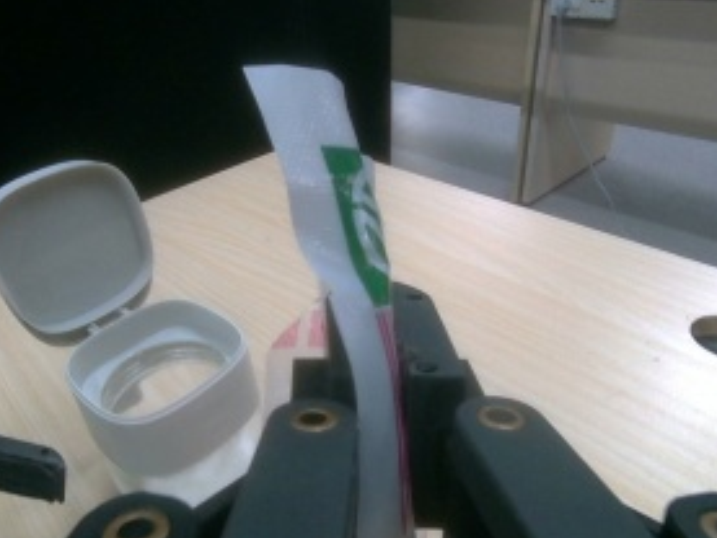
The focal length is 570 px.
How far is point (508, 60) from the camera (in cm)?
163.8
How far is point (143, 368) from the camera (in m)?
0.287
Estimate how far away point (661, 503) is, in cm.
28.5
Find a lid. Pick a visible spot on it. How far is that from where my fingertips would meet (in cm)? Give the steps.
Where the fingertips would meet: at (364, 320), depth ≈ 11.2 cm
Lid: at (60, 228), depth ≈ 25.7 cm
Forward = object depth − fingertip depth = 25.7 − 11.2 = 14.5 cm
Right of the fingertips ≈ -12.8 cm
Down from the fingertips ≈ -3.3 cm
Straight-line distance = √(forward² + right² + down²) = √(14.5² + (-12.8)² + (-3.3)²) = 19.6 cm
